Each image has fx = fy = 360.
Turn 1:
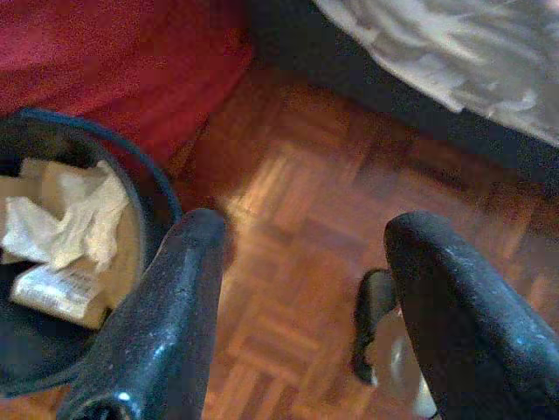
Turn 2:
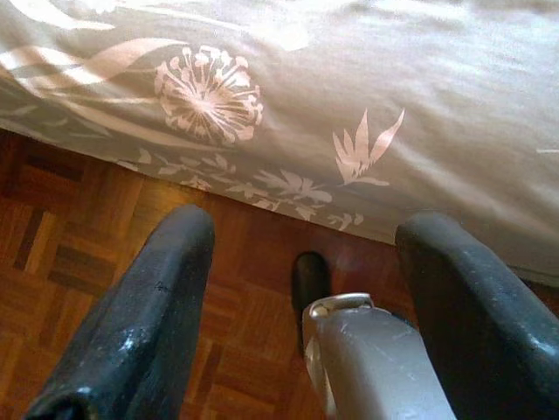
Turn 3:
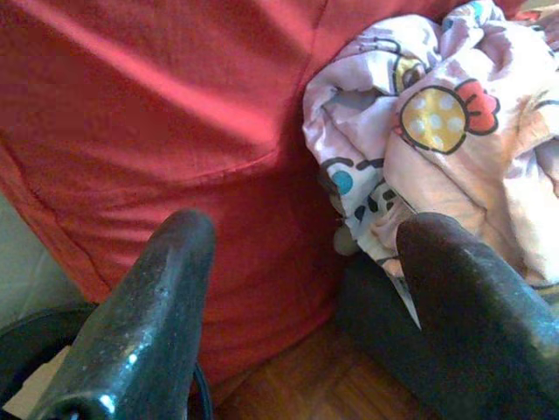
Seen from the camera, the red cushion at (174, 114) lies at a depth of 276 mm.
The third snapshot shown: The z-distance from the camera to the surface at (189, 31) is 236 mm.
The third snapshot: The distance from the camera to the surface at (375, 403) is 610 mm.
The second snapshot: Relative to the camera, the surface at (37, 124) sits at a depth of 369 mm.
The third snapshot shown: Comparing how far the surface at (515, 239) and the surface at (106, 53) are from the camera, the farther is the surface at (515, 239).
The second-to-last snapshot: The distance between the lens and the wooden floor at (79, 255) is 694 mm.
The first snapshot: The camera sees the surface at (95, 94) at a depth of 417 mm.
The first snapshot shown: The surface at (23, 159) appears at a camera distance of 468 mm.
